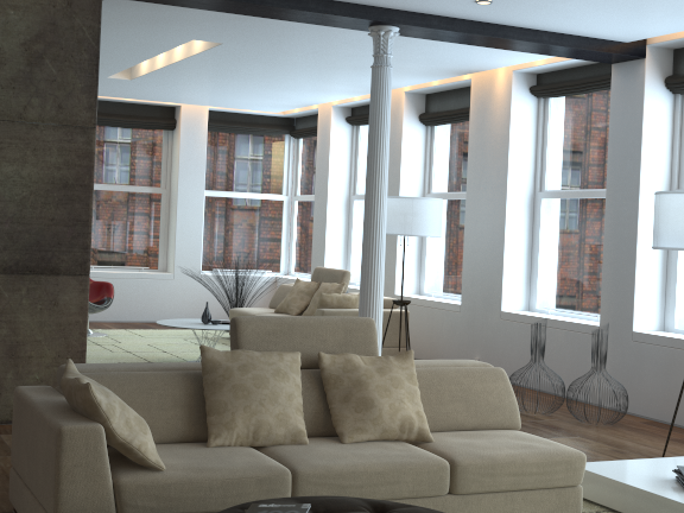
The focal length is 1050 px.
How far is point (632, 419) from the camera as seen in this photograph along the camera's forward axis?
27.8 feet

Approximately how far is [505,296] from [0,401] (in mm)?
5208

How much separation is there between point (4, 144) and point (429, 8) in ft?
10.2

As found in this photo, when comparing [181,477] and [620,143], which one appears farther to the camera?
[620,143]

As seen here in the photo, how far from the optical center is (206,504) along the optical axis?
4275mm

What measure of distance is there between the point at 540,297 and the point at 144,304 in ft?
19.9

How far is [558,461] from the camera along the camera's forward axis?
5.09 m

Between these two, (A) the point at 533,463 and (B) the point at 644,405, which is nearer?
(A) the point at 533,463

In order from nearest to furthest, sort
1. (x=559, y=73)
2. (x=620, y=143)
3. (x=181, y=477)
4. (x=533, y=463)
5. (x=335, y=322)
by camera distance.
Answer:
(x=181, y=477)
(x=533, y=463)
(x=335, y=322)
(x=620, y=143)
(x=559, y=73)

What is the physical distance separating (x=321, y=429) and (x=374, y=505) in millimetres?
1090

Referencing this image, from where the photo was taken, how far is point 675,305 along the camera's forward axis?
8772mm

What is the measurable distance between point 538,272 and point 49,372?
5164mm

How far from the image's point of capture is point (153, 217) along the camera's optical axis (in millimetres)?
14598

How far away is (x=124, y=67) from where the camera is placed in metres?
10.9

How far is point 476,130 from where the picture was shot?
10768 mm

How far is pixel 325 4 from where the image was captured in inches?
289

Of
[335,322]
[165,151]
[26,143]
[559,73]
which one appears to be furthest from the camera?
[165,151]

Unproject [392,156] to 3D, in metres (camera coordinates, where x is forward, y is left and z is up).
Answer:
(12.27, -0.58, 1.17)

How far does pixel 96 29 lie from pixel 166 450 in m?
3.54

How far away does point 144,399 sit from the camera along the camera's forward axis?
4744 millimetres

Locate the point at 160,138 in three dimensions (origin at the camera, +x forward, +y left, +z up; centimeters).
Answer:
(1463, 254, 166)

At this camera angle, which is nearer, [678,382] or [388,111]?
[388,111]

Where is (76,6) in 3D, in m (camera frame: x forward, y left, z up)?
(6.96, 1.79, 1.68)
